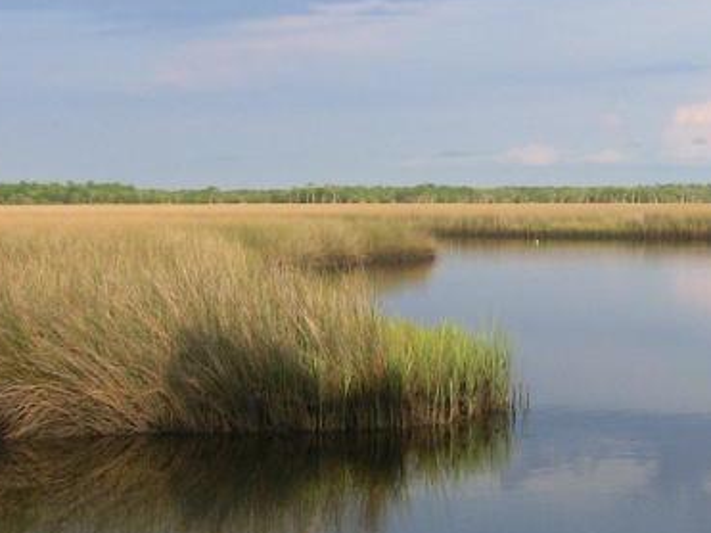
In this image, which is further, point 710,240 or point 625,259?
point 710,240

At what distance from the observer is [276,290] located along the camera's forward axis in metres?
14.0

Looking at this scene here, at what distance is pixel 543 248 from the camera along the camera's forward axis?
55354 mm

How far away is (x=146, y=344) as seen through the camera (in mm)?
13412

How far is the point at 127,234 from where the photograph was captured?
1206 inches

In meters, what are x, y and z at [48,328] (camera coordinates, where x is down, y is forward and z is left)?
(0.56, 13.40, 2.73)

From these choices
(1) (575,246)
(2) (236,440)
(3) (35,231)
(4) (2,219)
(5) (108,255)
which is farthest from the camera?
(1) (575,246)

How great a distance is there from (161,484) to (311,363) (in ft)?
7.55

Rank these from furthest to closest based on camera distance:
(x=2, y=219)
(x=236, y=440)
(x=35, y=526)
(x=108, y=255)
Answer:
1. (x=2, y=219)
2. (x=108, y=255)
3. (x=236, y=440)
4. (x=35, y=526)

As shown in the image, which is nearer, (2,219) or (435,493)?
(435,493)

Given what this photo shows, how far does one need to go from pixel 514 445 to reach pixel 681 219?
54.8 metres

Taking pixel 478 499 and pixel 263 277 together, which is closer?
pixel 478 499

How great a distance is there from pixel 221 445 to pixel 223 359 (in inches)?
34.0

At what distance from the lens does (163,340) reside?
1343cm

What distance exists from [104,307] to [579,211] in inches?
2628

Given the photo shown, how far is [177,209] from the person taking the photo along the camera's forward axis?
72.6 metres

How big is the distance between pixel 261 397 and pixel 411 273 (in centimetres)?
2613

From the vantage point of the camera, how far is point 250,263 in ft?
59.6

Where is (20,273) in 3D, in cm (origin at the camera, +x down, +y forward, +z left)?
(8, 1575, 350)

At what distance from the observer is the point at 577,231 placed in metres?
67.7

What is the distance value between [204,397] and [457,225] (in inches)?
2275

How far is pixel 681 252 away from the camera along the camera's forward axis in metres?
51.3

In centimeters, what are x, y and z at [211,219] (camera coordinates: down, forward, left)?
(-163, 5188, 498)
